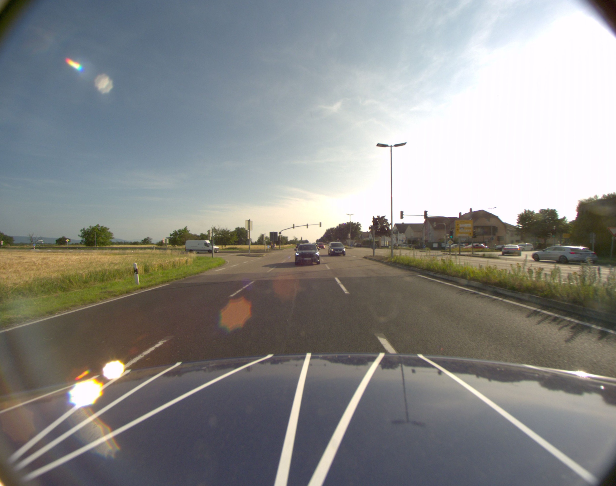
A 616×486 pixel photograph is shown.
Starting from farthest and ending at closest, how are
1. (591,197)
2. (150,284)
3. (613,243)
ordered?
(591,197) > (613,243) > (150,284)

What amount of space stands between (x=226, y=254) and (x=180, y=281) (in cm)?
2791

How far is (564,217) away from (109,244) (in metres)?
147

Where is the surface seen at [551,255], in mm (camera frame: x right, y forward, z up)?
(20586, 18401, -863)

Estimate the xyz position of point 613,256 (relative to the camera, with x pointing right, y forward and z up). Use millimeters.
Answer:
(30762, 21872, -1110)

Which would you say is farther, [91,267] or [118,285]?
[91,267]

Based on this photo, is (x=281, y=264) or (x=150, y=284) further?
(x=281, y=264)

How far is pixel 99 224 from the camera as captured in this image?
76.2 metres

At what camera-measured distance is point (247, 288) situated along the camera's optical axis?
337 inches

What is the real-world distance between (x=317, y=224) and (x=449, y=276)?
45985mm

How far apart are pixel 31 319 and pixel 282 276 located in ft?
26.3

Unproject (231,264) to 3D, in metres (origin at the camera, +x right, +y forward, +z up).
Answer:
(-6.97, 19.49, -1.73)

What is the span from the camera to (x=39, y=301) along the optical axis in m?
7.60

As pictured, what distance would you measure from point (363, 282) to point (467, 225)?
28657 millimetres

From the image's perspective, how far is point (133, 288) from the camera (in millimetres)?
9115

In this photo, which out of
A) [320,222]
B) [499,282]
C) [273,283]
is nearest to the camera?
[499,282]

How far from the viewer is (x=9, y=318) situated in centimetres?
526

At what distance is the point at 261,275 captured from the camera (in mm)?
11668

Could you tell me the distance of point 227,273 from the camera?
13.6 meters

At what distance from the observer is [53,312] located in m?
5.64

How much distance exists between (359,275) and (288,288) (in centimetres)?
400

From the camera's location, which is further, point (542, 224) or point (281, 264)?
point (542, 224)

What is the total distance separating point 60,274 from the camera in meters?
10.9
